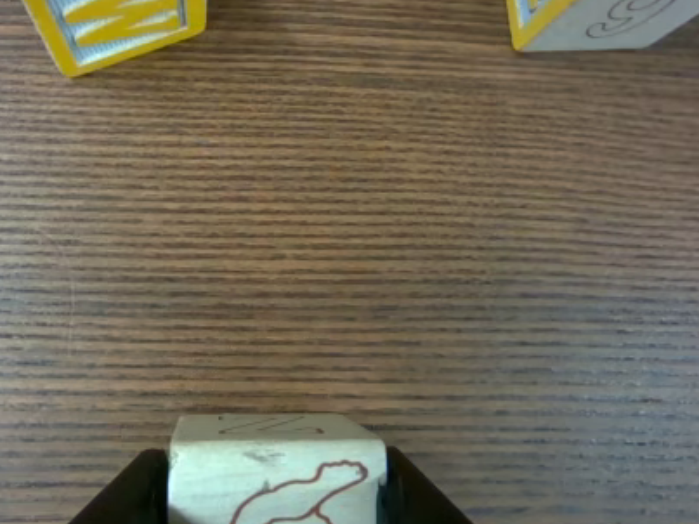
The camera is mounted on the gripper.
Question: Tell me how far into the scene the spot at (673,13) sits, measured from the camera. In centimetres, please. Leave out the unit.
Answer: 11.8

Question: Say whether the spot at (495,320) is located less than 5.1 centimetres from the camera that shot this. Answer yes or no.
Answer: no

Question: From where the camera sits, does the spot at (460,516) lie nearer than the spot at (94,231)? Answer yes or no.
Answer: yes

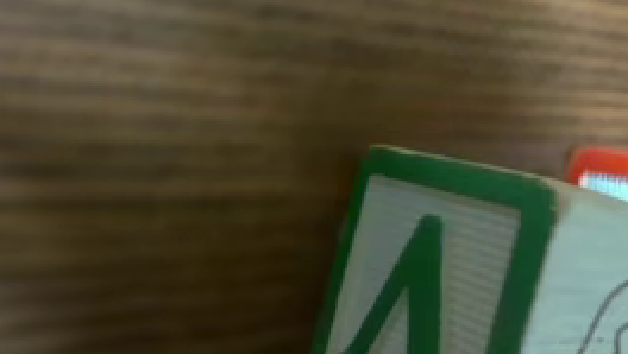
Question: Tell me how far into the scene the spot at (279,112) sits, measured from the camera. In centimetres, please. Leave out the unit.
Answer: 8.1

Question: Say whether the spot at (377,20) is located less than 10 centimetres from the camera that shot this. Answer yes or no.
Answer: yes

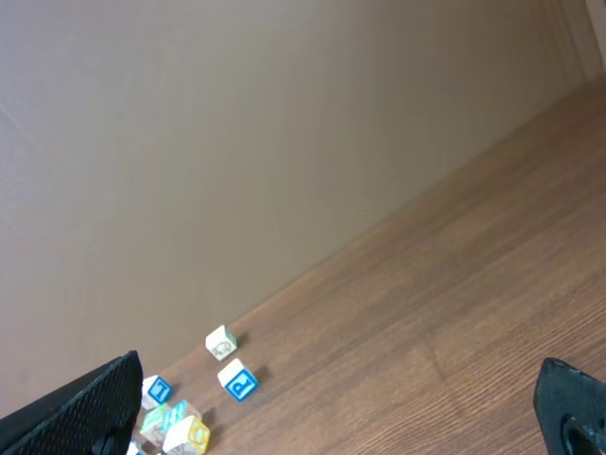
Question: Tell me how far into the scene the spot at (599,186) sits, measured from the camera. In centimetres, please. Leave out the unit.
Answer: 39.0

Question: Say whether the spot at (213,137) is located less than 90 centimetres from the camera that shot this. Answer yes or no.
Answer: yes

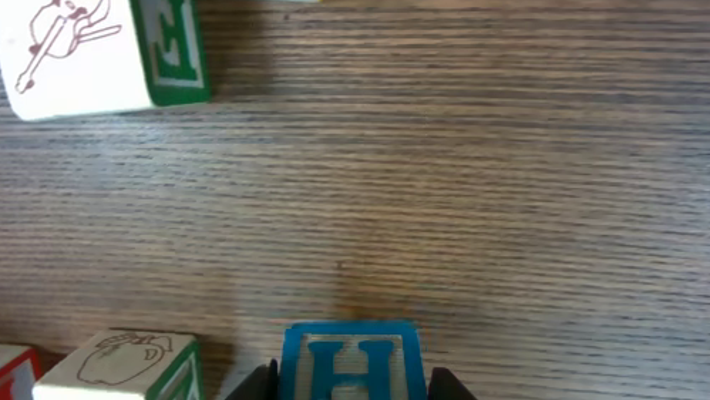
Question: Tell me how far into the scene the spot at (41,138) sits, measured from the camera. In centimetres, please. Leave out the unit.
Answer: 12.7

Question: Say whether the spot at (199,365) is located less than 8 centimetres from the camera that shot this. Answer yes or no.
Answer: no

